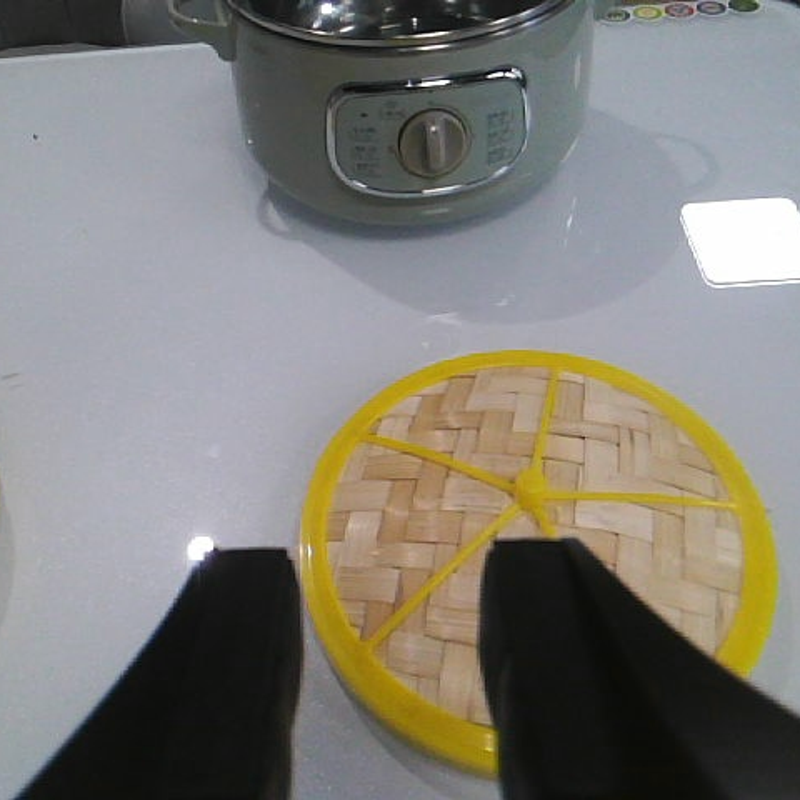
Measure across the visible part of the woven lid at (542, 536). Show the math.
Actual span ≈ 21.7 cm
Edge pixels: (317, 625), (735, 461)
Span in pixels = √((735 − 317)² + (625 − 461)²) = 449 px
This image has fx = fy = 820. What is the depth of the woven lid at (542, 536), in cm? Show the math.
Distance from the camera = focal length × actual span ÷ span in pixels = 820 × 21.7 ÷ 449 = 39.6 cm
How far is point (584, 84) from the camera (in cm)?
54.2
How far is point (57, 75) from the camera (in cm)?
73.4
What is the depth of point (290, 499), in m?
0.432
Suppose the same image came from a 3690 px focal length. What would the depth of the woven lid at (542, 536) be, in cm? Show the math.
Distance from the camera = focal length × actual span ÷ span in pixels = 3690 × 21.7 ÷ 449 = 178.3 cm
